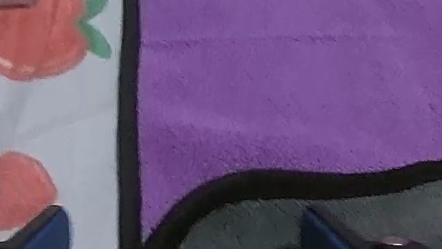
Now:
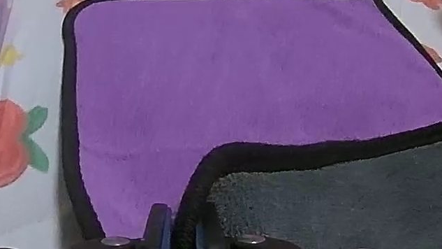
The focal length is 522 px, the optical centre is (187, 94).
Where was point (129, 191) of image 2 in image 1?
[203, 79]
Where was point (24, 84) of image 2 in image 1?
out of view
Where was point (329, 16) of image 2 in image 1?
out of view
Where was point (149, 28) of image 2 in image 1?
out of view
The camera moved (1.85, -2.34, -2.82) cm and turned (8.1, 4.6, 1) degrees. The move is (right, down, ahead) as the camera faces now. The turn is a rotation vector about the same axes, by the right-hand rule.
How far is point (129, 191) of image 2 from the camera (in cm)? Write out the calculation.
In image 1: (203, 79)
Lens distortion: small
With the camera's turn undone = (203, 79) rotated by (-8.1, -4.6, -1) degrees = (161, 153)
Shift in y = 153 - 191 = -38 px
Pixels from centre = 153 - 94 = 59 px
Depth = (focal length * move down - pixels from centre * move ahead) / shift = (522 * (-2.34) - 59 * (-2.82)) / (-38) = (-1221.48 - (-166.38)) / (-38) = -1055.1 / (-38) = 27.8 cm
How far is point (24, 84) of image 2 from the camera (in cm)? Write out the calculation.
In image 1: out of view, so can't triangulate
Depth by eye ≈ 34.2 cm
